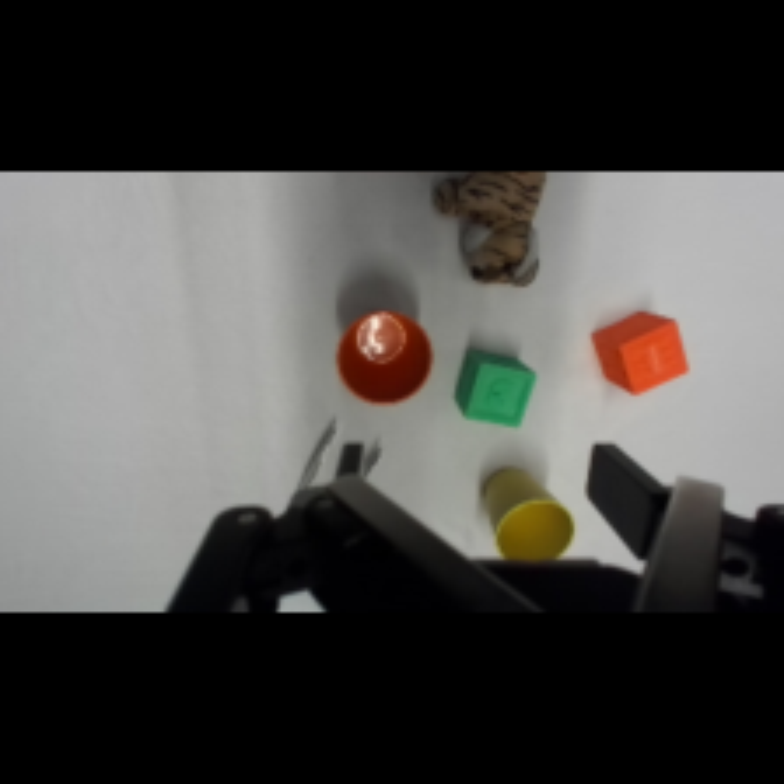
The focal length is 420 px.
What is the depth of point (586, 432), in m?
0.473
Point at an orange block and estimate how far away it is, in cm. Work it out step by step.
Location: (642, 351)
Endpoints: (628, 321), (656, 385)
Size in pixels = sqrt((656 - 628)^2 + (385 - 321)^2) = 70 px
Real size ≈ 6.7 cm
Depth = focal length * real size / size in pixels = 420 * 6.7 / 70 = 40.2 cm
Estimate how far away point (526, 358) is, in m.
0.440
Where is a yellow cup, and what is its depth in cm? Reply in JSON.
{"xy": [530, 523], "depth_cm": 47.1}
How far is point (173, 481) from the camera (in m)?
0.460
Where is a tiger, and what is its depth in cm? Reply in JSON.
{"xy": [502, 201], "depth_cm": 34.3}
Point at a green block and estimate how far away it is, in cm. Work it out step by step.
Location: (491, 386)
Endpoints: (459, 381), (527, 398)
Size in pixels = sqrt((527 - 459)^2 + (398 - 381)^2) = 70 px
Real size ≈ 6.6 cm
Depth = focal length * real size / size in pixels = 420 * 6.6 / 70 = 39.6 cm
